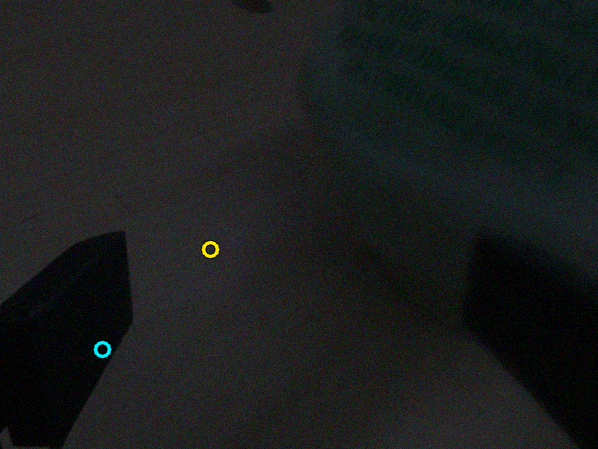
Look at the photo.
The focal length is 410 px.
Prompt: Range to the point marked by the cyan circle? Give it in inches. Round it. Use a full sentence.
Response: The depth at the point marked by the cyan circle is 3 inches.

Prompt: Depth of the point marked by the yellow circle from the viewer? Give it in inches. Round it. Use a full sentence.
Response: The depth at the point marked by the yellow circle is 8 inches.

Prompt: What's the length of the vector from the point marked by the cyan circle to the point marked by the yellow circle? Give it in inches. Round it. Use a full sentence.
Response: The distance of the point marked by the cyan circle from the point marked by the yellow circle is about 5 inches.

